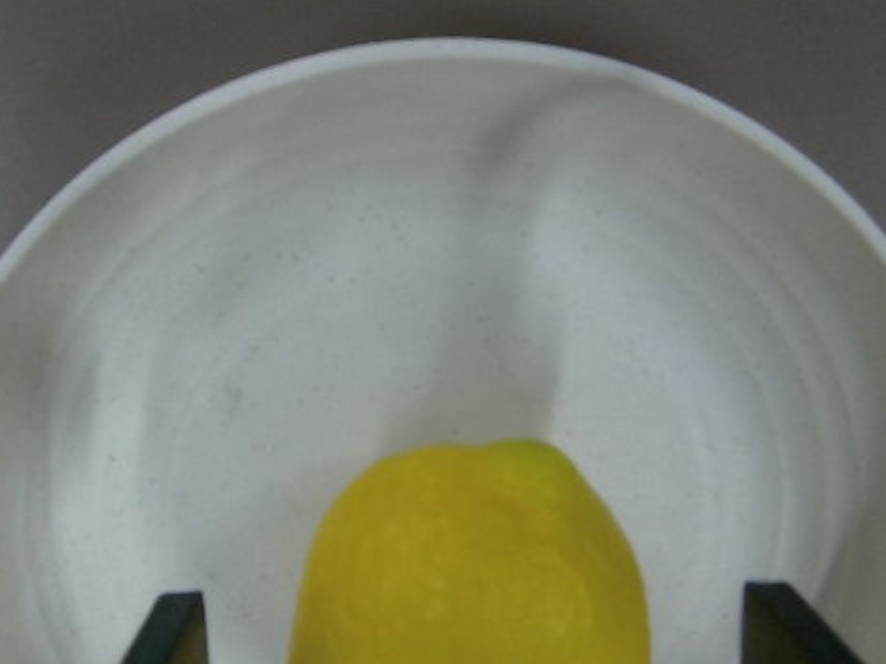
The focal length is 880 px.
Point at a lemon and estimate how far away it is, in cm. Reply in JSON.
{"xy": [472, 610], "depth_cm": 12.9}
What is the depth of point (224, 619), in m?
0.19
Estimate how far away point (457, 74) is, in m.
0.14
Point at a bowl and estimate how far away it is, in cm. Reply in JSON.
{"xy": [375, 250], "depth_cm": 17.0}
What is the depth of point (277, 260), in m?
0.17
